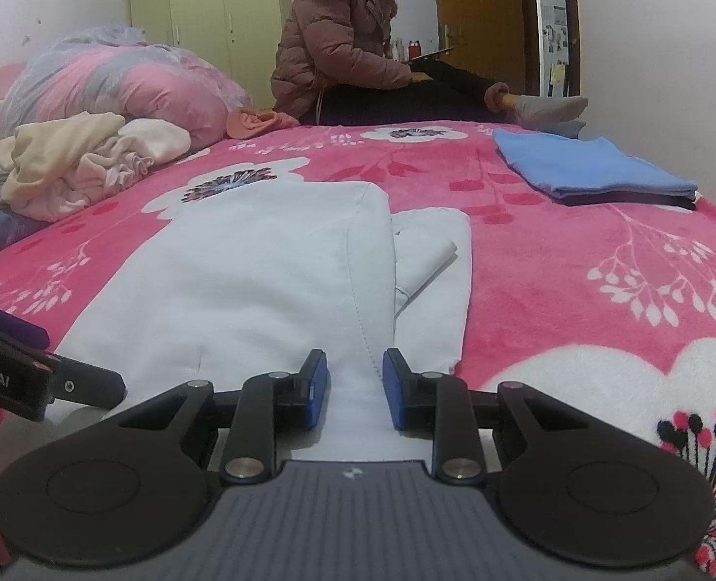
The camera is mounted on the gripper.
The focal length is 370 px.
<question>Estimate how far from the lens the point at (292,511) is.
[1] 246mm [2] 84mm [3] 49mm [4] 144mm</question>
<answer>3</answer>
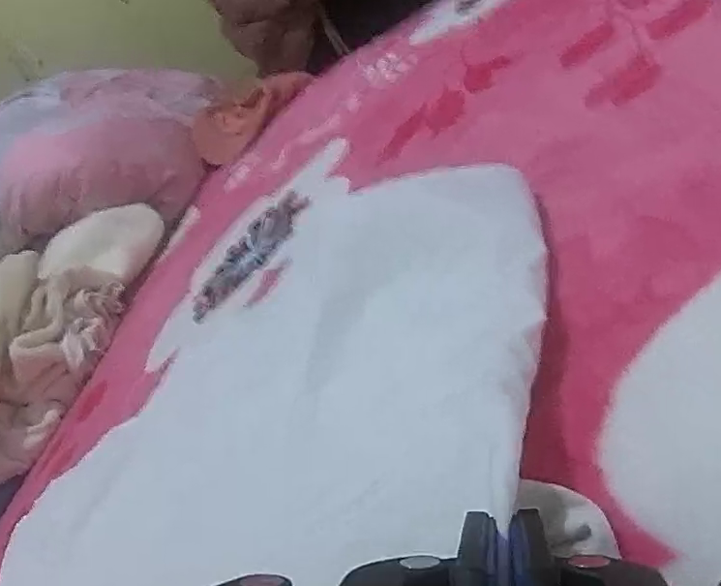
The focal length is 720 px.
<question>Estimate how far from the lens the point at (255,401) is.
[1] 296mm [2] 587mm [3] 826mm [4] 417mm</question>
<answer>1</answer>
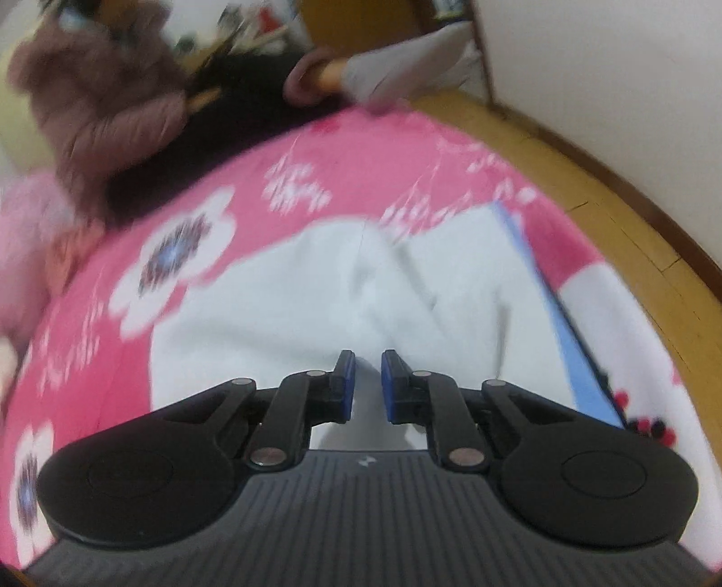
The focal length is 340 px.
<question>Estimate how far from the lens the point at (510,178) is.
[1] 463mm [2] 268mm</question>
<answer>2</answer>
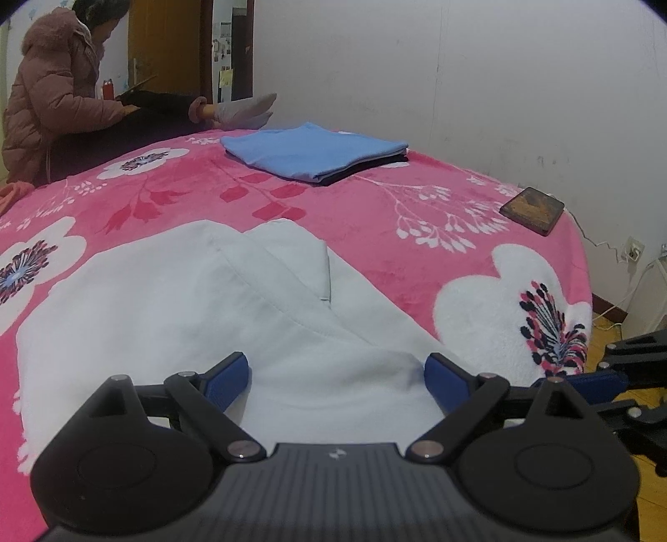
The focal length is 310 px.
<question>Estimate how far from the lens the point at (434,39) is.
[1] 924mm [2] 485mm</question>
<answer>1</answer>
